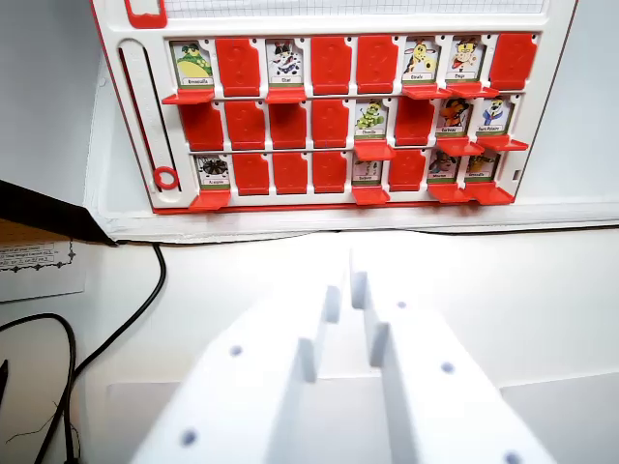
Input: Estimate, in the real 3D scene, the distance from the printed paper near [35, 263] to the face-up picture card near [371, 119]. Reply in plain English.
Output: The Euclidean distance from the printed paper near [35, 263] to the face-up picture card near [371, 119] measures 0.312 m.
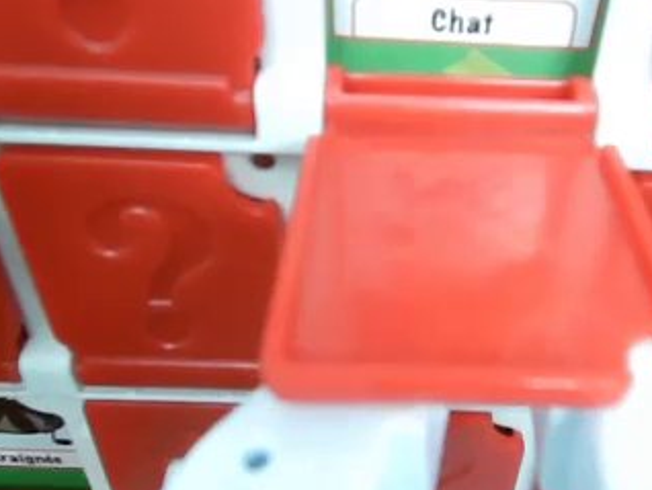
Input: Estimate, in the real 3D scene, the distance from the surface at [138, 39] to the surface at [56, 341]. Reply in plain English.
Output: The Euclidean distance from the surface at [138, 39] to the surface at [56, 341] measures 0.045 m.
